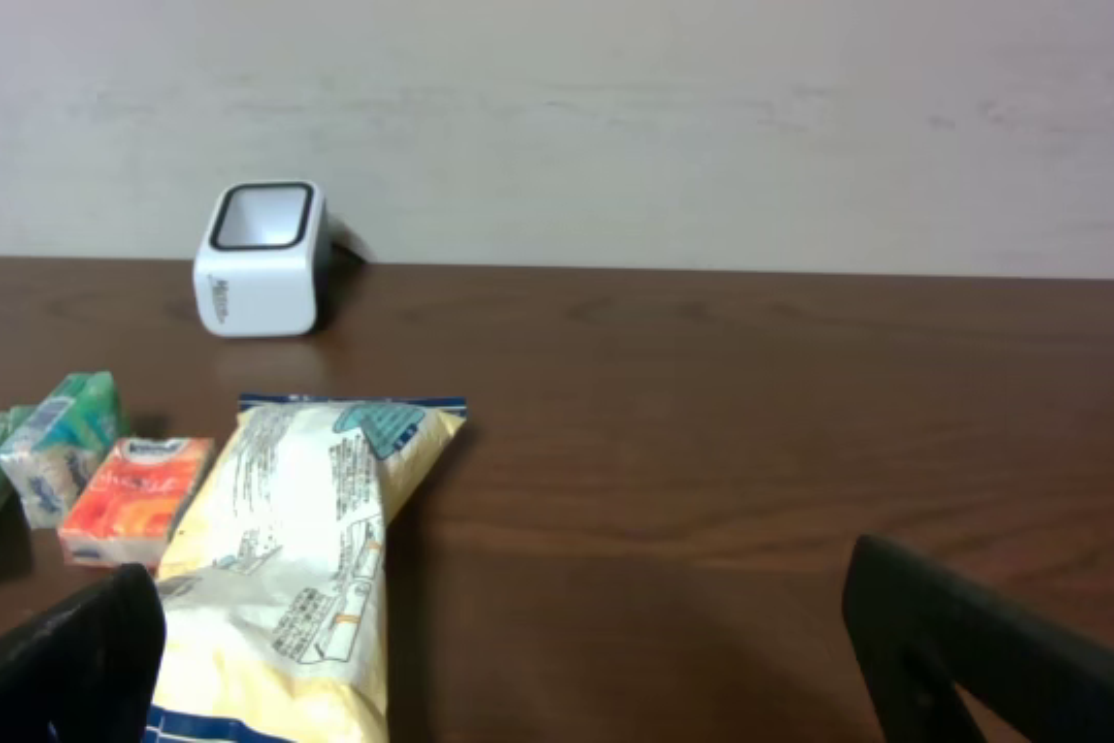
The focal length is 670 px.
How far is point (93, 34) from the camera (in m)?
0.549
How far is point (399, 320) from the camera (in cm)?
52.8
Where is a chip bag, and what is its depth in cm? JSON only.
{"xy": [271, 570], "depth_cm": 26.2}
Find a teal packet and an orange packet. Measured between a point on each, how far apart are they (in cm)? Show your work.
Teal packet: pixel (54, 450), depth ≈ 32.3 cm
Orange packet: pixel (114, 527), depth ≈ 30.2 cm
Gap in the image plane ≈ 5.2 cm
Depth gap = 32.3 - 30.2 = 2.1 cm
Total distance = √(gap in the image plane² + depth gap²) = √(5.2² + 2.1²) = 5.6 cm
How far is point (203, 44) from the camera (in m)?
0.545
